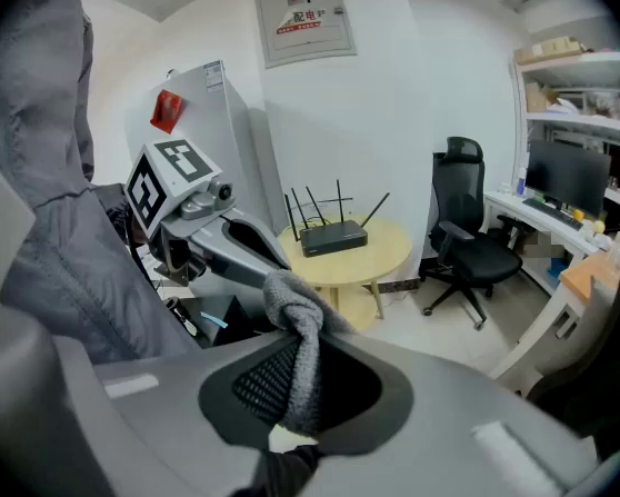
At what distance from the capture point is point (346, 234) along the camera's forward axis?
0.663 meters

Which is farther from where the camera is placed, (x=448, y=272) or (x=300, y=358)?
(x=448, y=272)

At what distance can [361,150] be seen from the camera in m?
0.812

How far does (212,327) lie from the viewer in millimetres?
672

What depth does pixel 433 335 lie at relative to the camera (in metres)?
0.962

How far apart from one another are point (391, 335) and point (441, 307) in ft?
1.629

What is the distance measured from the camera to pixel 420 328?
1.039m

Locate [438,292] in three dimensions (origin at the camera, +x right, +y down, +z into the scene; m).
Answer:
(1.119, 0.388, 1.232)

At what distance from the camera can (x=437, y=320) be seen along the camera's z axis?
1039 millimetres

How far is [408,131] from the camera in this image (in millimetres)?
715

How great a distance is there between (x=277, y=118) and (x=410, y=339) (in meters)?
1.651

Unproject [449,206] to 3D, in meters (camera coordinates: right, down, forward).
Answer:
(0.888, -0.268, 0.873)

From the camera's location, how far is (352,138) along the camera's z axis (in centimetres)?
79.0

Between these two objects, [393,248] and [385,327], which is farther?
[385,327]

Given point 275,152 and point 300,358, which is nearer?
point 300,358

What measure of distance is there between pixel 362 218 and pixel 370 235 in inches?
9.50

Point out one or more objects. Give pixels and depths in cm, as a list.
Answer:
- grey cloth (297, 329): 9.7 cm
- router (333, 237): 65.9 cm

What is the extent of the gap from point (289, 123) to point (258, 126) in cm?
19.4
